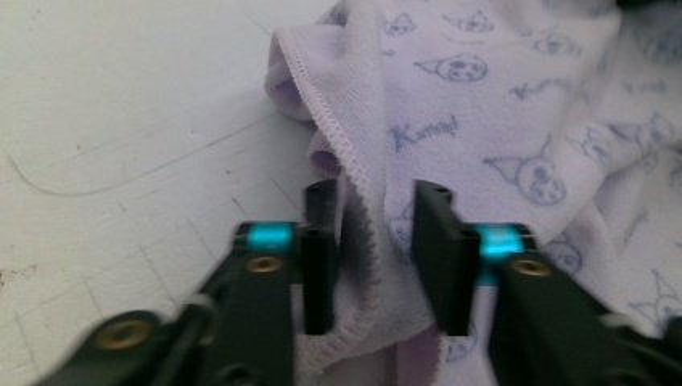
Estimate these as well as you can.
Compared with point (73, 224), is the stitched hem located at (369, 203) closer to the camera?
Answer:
Yes
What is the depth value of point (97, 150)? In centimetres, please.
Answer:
About 15.2 cm
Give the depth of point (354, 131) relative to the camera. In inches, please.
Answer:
About 3.9 in
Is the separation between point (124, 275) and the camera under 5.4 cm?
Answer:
No
